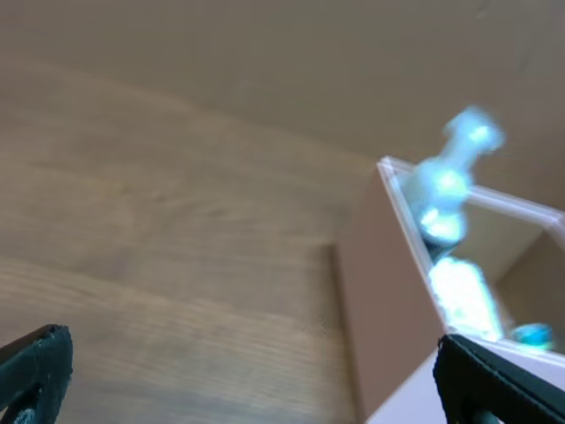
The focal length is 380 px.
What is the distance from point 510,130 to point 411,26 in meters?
0.24

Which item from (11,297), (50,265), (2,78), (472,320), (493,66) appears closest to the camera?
(11,297)

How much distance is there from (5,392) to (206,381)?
180 millimetres

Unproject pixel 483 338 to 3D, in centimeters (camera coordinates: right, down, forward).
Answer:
(10.1, 6.4, 20.1)

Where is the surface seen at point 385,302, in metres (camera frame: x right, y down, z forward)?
(0.070, 0.062, 0.267)

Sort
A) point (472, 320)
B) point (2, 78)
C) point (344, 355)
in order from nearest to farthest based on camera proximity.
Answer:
point (344, 355) → point (472, 320) → point (2, 78)

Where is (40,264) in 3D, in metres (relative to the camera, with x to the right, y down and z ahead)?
(-0.172, 0.037, 0.257)

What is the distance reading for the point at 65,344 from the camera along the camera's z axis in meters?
0.09

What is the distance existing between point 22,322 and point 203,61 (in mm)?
426

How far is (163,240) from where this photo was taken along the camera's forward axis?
1.040ft

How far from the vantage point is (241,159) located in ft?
1.57

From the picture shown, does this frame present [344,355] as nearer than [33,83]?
Yes

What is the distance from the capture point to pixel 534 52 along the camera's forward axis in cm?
55.1

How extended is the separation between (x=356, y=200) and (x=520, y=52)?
318 millimetres

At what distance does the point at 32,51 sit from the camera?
519 mm

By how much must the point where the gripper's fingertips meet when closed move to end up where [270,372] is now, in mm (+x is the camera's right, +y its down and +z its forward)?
(0, 73, 160)

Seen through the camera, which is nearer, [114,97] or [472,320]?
[472,320]

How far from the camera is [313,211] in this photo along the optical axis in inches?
17.20

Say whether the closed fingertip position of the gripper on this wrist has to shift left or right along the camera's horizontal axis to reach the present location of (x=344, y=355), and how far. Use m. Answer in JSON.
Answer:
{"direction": "right", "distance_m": 0.054}

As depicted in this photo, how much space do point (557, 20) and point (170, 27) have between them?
513 millimetres

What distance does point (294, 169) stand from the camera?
19.90 inches

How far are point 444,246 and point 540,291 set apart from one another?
15.2cm

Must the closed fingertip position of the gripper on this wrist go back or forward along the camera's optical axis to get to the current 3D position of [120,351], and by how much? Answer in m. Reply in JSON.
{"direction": "forward", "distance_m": 0.133}

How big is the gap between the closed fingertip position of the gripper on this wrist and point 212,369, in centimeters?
16.5

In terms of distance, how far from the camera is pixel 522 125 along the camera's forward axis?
61.5 cm

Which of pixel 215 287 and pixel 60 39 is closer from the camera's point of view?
pixel 215 287

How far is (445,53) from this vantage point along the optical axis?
0.55m
